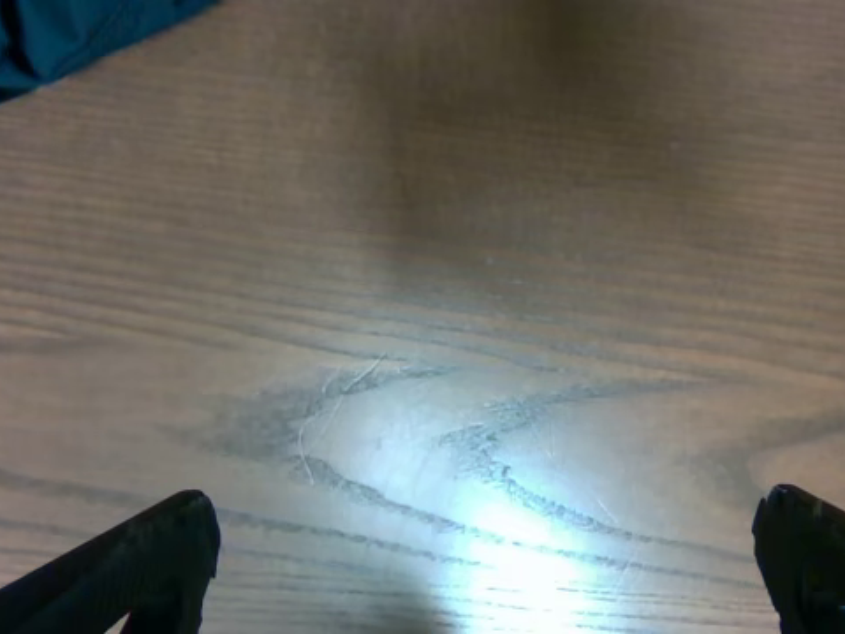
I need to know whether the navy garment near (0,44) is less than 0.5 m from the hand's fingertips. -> Yes
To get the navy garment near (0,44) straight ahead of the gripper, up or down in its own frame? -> Up
